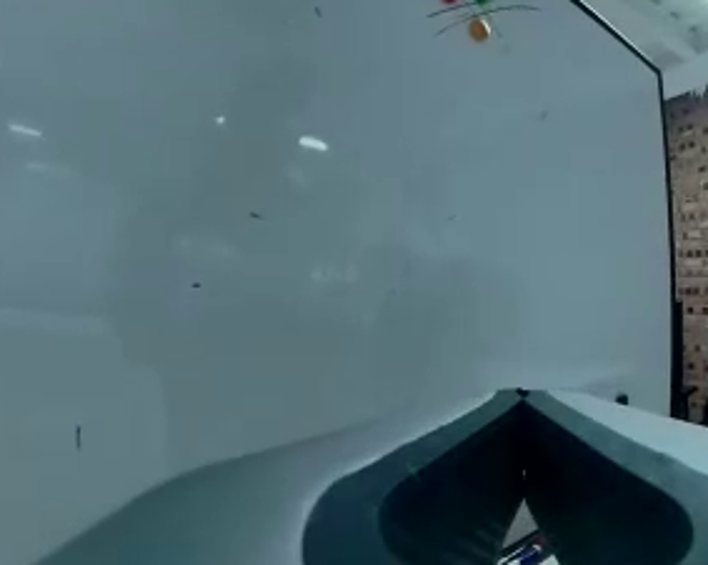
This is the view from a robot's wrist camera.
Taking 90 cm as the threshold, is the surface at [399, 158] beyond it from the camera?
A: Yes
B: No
B
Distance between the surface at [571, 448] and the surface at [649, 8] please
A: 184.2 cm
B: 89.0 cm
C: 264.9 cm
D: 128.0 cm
C
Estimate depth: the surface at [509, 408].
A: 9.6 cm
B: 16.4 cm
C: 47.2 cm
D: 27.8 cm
A
